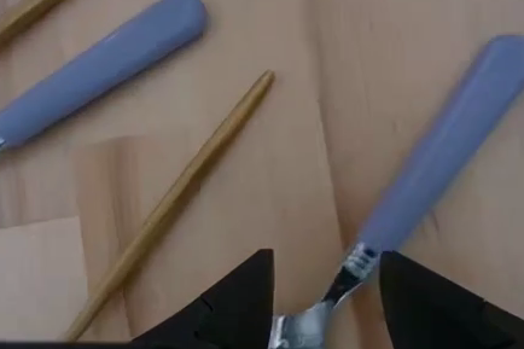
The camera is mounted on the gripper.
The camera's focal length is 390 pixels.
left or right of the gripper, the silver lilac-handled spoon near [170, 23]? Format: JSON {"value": "left"}
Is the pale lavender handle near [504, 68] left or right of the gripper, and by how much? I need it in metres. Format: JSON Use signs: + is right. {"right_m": 0.059}
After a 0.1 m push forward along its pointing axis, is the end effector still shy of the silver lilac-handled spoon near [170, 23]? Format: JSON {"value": false}
